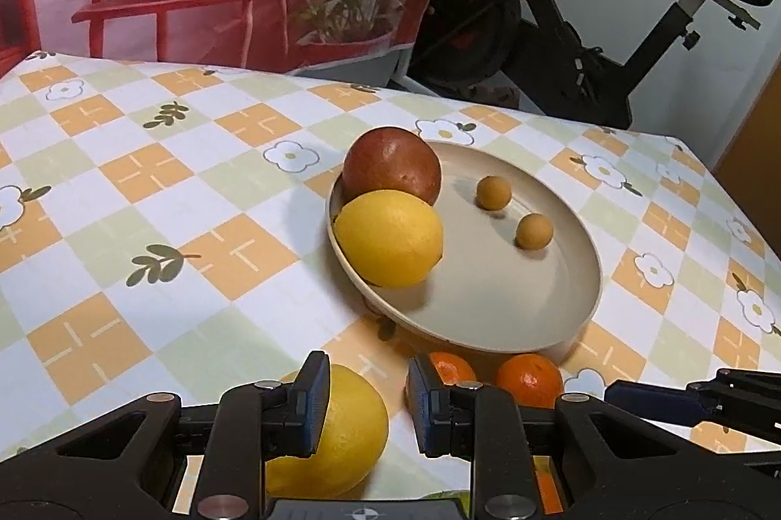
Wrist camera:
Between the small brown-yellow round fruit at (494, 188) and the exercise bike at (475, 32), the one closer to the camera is the small brown-yellow round fruit.
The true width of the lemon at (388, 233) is 58 mm.
